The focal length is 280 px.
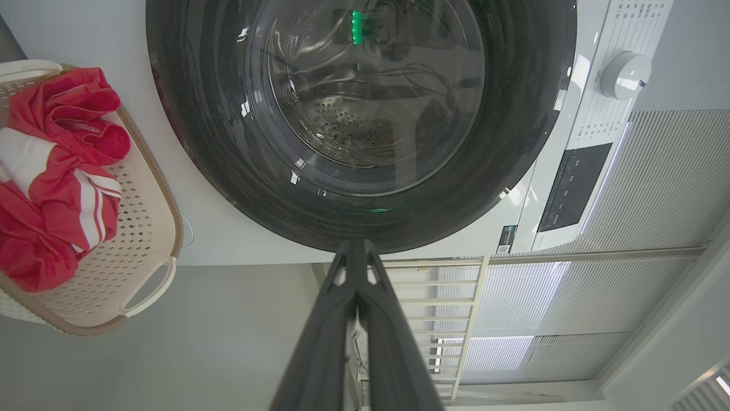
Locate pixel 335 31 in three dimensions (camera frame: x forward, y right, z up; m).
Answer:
(0.324, -0.038, 0.225)

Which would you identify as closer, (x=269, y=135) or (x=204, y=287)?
(x=269, y=135)

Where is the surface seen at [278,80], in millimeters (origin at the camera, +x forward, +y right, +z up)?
(358, -116, 182)

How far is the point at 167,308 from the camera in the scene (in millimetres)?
589

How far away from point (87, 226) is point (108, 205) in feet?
0.113

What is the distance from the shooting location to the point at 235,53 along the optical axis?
13.04 inches

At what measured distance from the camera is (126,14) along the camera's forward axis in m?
0.322

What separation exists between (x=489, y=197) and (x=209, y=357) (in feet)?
2.650

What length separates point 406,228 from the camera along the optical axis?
450 mm

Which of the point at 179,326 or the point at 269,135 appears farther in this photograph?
the point at 179,326

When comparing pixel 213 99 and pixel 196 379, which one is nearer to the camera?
pixel 213 99

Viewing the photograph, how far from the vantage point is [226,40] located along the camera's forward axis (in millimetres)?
316

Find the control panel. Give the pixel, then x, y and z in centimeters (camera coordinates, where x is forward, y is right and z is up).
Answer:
(574, 182), at (43.4, 33.1, 5.8)

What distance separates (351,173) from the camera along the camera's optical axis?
0.441 meters

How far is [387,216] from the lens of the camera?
1.498ft

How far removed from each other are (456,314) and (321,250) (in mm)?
1868

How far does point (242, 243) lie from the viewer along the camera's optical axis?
1.554 ft

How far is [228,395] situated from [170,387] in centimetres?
29.3
